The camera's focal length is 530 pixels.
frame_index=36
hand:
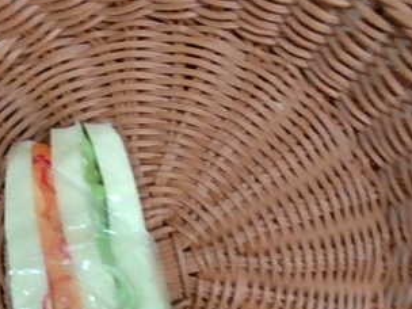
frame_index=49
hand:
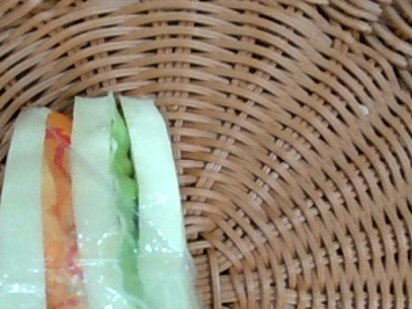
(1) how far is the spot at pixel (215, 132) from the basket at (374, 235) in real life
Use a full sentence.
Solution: Taking depth into account, the basket at (374, 235) and the spot at pixel (215, 132) are 6.7 centimetres apart.
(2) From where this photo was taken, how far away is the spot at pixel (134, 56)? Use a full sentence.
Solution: In this image, the depth of the spot at pixel (134, 56) is roughly 18.6 centimetres.
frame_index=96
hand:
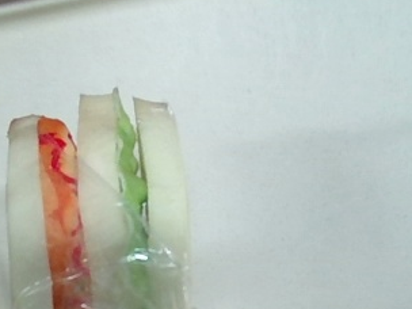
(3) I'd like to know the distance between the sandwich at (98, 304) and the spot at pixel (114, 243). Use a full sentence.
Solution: The actual distance between the sandwich at (98, 304) and the spot at pixel (114, 243) is close to 1.6 centimetres.
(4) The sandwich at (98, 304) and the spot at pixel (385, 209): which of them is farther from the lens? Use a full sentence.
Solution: Seen from the camera, of the sandwich at (98, 304) and the spot at pixel (385, 209) the further one is the spot at pixel (385, 209).
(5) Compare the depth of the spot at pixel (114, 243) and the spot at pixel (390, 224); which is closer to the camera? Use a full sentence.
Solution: Depth-wise, of the spot at pixel (114, 243) and the spot at pixel (390, 224), the nearer is the spot at pixel (114, 243).
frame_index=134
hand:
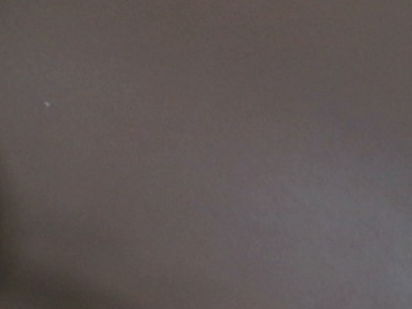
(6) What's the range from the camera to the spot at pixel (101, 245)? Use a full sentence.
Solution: The z-distance from the camera to the spot at pixel (101, 245) is 40.9 centimetres.
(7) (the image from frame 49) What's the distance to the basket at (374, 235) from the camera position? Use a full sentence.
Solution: Looking through the camera, the basket at (374, 235) is about 19.0 centimetres away.
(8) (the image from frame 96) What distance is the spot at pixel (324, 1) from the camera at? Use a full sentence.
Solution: The depth at the spot at pixel (324, 1) is 27.8 centimetres.
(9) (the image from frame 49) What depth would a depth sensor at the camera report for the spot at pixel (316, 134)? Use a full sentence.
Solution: The camera sees the spot at pixel (316, 134) at a depth of 18.9 centimetres.
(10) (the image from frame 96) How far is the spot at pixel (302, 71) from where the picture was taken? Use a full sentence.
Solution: Seen from the camera, the spot at pixel (302, 71) lies at a depth of 27.8 centimetres.
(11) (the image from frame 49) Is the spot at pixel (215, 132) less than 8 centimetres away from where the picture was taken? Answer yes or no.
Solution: No
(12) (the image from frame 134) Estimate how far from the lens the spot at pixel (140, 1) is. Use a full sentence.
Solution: Relative to the camera, the spot at pixel (140, 1) sits at a depth of 44.0 centimetres.
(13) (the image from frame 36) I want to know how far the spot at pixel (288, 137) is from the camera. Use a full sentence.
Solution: The spot at pixel (288, 137) sits 23.7 centimetres from the camera.
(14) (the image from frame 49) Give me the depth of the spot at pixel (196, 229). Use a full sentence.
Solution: The estimated depth of the spot at pixel (196, 229) from the camera is 18.4 centimetres.
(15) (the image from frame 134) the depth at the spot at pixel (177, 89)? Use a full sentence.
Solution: From where the picture was taken, the spot at pixel (177, 89) is about 42.7 centimetres away.
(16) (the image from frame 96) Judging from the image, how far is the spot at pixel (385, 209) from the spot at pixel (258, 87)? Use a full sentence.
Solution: From the spot at pixel (385, 209) to the spot at pixel (258, 87) it is 9.2 centimetres.
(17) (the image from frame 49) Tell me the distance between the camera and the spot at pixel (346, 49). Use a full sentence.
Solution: The z-distance from the camera to the spot at pixel (346, 49) is 19.3 centimetres.
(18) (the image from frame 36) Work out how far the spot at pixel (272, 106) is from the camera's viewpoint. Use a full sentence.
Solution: The spot at pixel (272, 106) appears at a camera distance of 23.7 centimetres.
